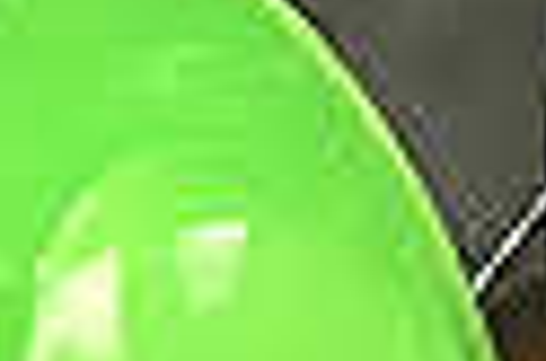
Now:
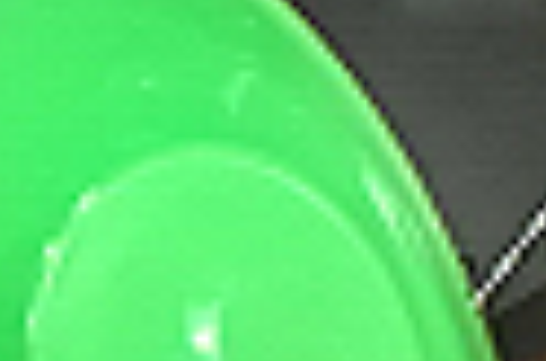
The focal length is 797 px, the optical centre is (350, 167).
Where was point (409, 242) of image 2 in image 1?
moved
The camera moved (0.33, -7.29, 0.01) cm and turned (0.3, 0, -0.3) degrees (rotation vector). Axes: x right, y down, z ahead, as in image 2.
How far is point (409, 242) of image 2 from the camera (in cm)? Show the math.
Same point in image 1: it moved, so can't triangulate
Depth ≈ 11.8 cm
